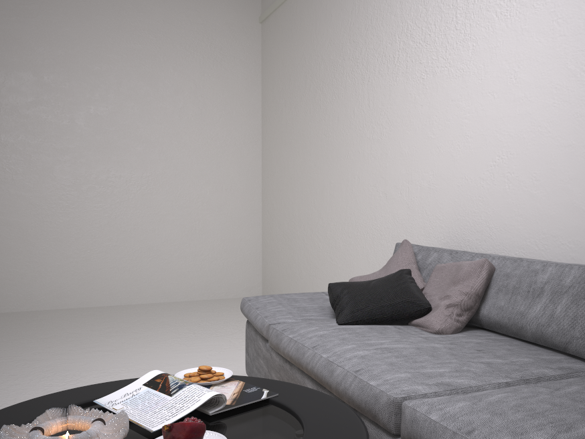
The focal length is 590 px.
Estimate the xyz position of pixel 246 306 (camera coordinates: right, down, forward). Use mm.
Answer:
(-223, 425, 2918)

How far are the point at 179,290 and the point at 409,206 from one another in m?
3.21

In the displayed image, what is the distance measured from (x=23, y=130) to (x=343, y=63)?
3059mm

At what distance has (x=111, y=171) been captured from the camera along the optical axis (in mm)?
5881

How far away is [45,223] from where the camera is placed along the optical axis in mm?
5686

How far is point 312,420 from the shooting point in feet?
4.57

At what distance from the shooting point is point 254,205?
6399 millimetres

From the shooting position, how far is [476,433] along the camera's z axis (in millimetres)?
1328

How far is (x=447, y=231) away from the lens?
10.8 ft

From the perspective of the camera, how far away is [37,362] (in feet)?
12.4

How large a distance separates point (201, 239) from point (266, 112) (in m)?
1.49

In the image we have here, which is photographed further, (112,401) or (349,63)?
(349,63)

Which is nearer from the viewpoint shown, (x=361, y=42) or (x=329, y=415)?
(x=329, y=415)

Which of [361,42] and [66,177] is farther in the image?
[66,177]

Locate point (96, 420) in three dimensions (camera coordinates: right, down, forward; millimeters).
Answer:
(-426, 438, 1312)

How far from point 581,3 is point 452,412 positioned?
6.10 feet

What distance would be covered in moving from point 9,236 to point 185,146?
5.95 ft

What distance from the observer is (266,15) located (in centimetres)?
616

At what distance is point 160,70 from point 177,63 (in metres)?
0.18

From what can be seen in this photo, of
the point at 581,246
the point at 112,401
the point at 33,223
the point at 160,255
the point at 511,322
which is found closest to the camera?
the point at 112,401

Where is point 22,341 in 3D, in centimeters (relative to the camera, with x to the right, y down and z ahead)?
(-192, 87, 436)

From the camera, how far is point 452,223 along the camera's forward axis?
3244 millimetres

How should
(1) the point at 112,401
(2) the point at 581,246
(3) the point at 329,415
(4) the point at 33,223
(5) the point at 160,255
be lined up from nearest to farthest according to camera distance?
(3) the point at 329,415 → (1) the point at 112,401 → (2) the point at 581,246 → (4) the point at 33,223 → (5) the point at 160,255
